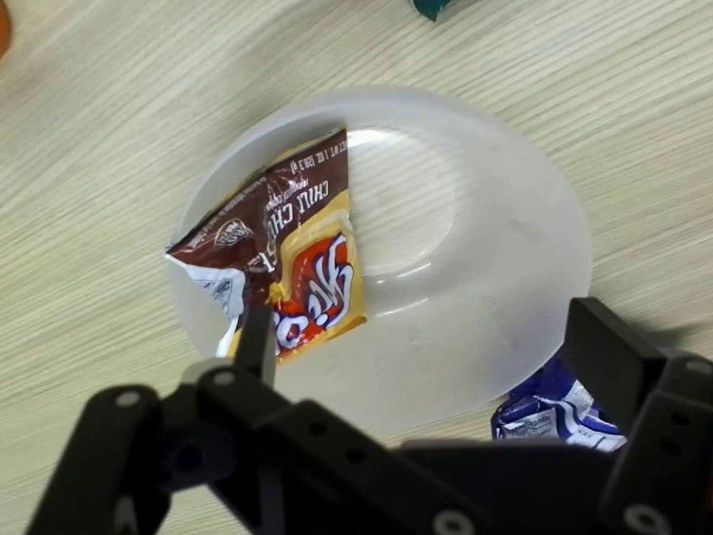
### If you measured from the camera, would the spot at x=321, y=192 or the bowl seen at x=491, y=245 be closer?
spot at x=321, y=192

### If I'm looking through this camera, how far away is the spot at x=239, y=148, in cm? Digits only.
22.4

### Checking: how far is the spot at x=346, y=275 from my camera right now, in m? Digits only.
0.335

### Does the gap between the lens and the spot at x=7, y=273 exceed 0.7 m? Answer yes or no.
no

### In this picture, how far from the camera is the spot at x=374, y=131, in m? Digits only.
0.306

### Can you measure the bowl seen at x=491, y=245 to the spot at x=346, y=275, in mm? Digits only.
92

